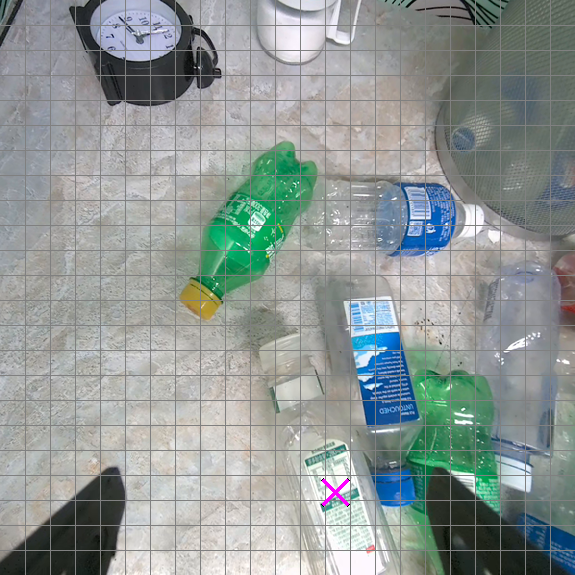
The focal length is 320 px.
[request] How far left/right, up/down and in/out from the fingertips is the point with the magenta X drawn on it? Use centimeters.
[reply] Travel 4.1 centimetres to the right, 11.4 centimetres down and 7.2 centimetres forward.
